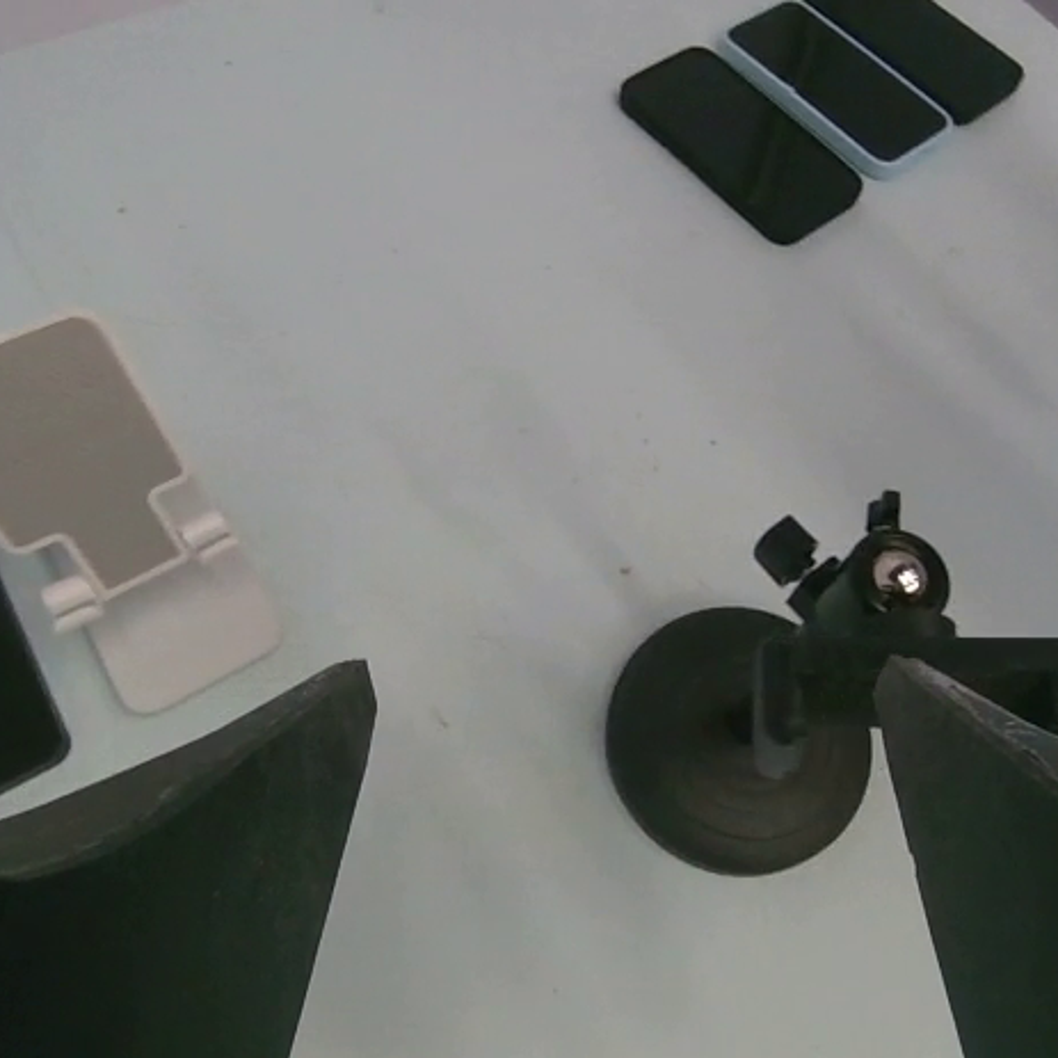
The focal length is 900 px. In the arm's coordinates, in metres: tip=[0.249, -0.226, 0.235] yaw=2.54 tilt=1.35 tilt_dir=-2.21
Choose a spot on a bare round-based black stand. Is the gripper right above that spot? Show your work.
Bare round-based black stand: pixel (778, 732)
Going straight down, the gripper lands at: (555, 855)
Error right in the image ≈ 0.042 m
Error up in the image ≈ 0.003 m
Image right, in the arm's axes = (cos(yaw), sin(yaw)) = (cos(2.54), sin(2.54)) = (-0.824, 0.566)
Image up, in the arm's axes = (-sin(yaw), cos(yaw)) = (-0.566, -0.824)
Move = error right · image right + error up · image up = 0.042 · (-0.824, 0.566) + 0.003 · (-0.566, -0.824) = (-0.036, 0.021) m
Goal = tip + move = (0.249, -0.226) + (-0.036, 0.021) = (0.213, -0.205) m
Distance to move = √((-0.036)² + 0.021²) = 0.042 m
Lined up (within 0.02 m)? 0.042 ≥ 0.02, so no
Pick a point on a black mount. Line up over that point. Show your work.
Black mount: pixel (730, 766)
Going straight down, the gripper lands at: (555, 855)
Error right in the image ≈ 0.069 m
Error up in the image ≈ 0.033 m
Image right, in the arm's axes = (cos(yaw), sin(yaw)) = (cos(2.54), sin(2.54)) = (-0.824, 0.566)
Image up, in the arm's axes = (-sin(yaw), cos(yaw)) = (-0.566, -0.824)
Move = error right · image right + error up · image up = 0.069 · (-0.824, 0.566) + 0.033 · (-0.566, -0.824) = (-0.076, 0.012) m
Goal = tip + move = (0.249, -0.226) + (-0.076, 0.012) = (0.173, -0.214) m
Distance to move = √((-0.076)² + 0.012²) = 0.077 m
Lined up to begin with (within 0.02 m)? 0.077 ≥ 0.02, so no
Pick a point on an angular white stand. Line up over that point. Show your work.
Angular white stand: pixel (90, 492)
Going straight down, the gripper lands at: (555, 855)
Error right in the image ≈ -0.169 m
Error up in the image ≈ 0.108 m
Image right, in the arm's axes = (cos(yaw), sin(yaw)) = (cos(2.54), sin(2.54)) = (-0.824, 0.566)
Image up, in the arm's axes = (-sin(yaw), cos(yaw)) = (-0.566, -0.824)
Move = error right · image right + error up · image up = -0.169 · (-0.824, 0.566) + 0.108 · (-0.566, -0.824) = (0.078, -0.185) m
Goal = tip + move = (0.249, -0.226) + (0.078, -0.185) = (0.327, -0.411) m
Distance to move = √(0.078² + (-0.185)²) = 0.201 m
Lined up to begin with (within 0.02 m)? 0.201 ≥ 0.02, so no
